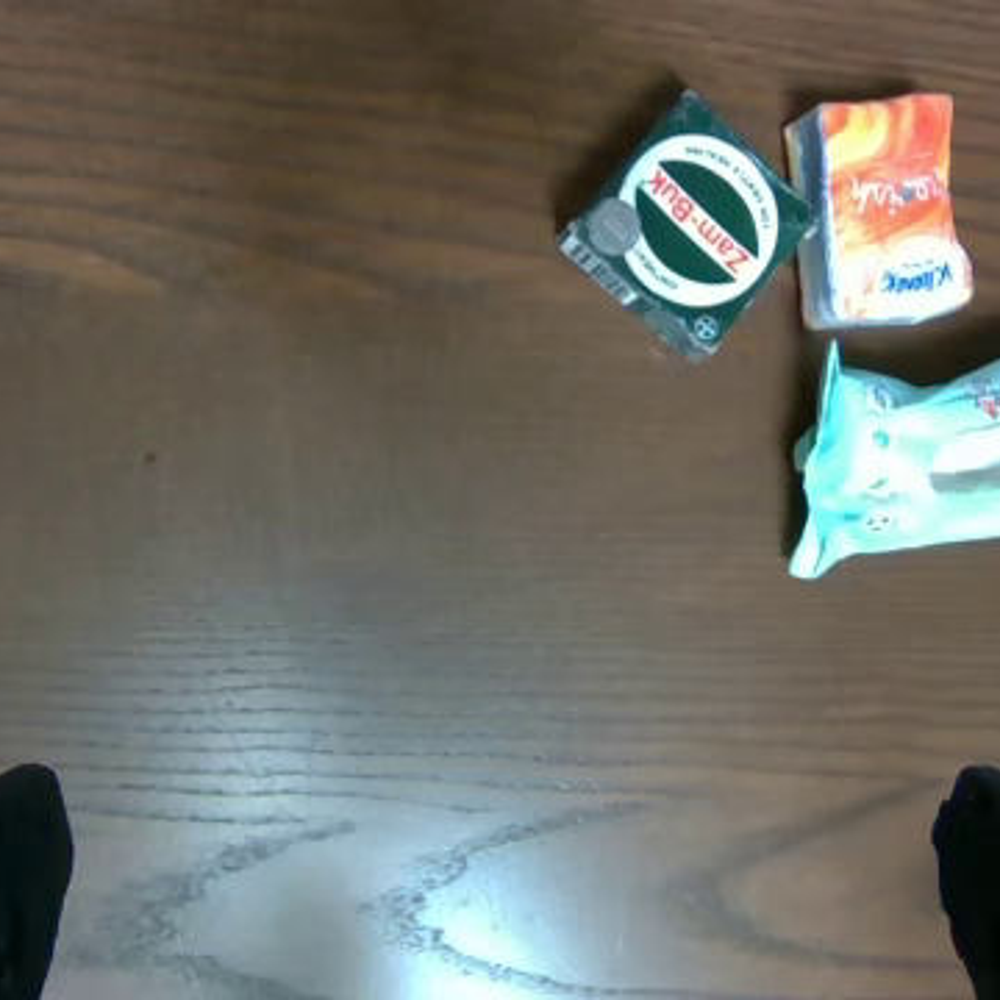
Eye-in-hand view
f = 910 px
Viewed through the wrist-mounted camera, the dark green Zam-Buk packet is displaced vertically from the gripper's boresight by 2.0 centimeters up.
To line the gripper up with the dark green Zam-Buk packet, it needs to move 6.2 centimeters right.
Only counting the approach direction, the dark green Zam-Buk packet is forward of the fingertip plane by 23.4 centimeters.
